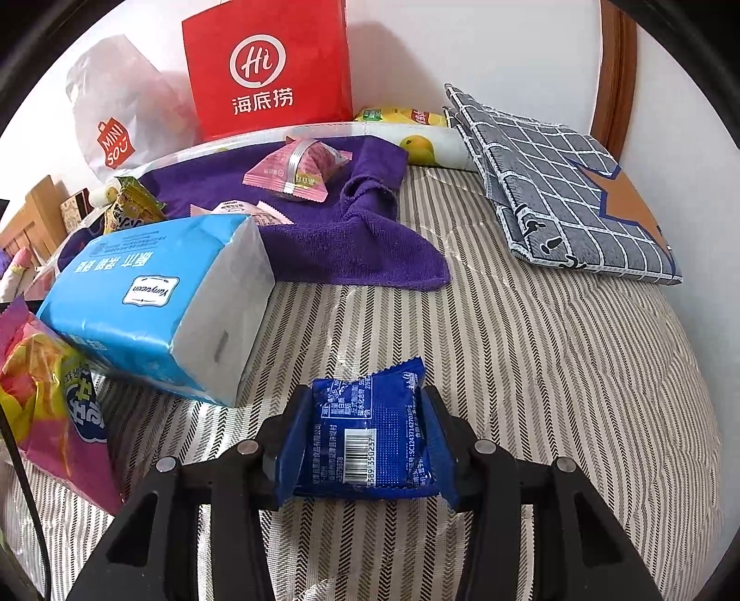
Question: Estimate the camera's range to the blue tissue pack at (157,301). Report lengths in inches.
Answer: About 3.4 inches.

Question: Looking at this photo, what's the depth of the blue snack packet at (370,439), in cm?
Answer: About 10.2 centimetres.

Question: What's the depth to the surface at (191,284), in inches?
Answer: About 3.6 inches.

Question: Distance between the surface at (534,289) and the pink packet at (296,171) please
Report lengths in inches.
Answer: About 7.9 inches.

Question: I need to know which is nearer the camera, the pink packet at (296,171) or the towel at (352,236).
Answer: The towel.

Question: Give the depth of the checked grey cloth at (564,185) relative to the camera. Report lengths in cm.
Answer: About 21.9 centimetres.

